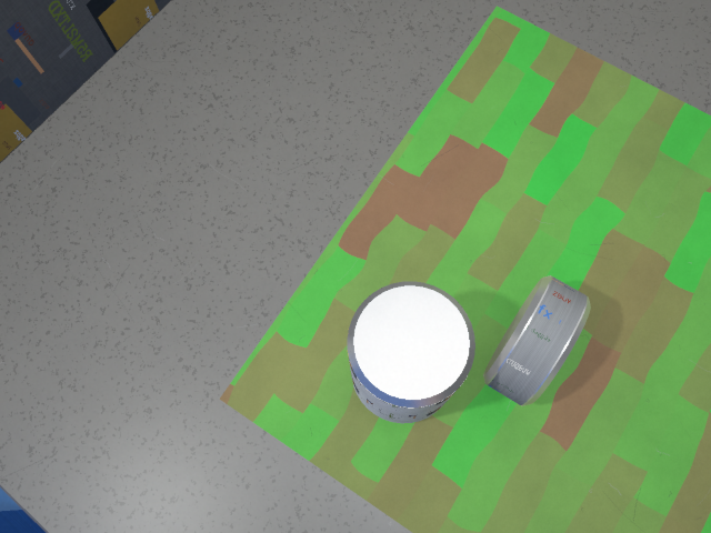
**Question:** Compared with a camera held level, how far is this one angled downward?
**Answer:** 72°.

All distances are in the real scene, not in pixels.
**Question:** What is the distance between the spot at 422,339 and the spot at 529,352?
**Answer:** 7 centimetres.

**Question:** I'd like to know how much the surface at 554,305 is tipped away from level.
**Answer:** 19°.

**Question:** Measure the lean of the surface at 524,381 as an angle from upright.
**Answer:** 36°.

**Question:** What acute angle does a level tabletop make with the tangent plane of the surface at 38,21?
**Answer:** 90°.

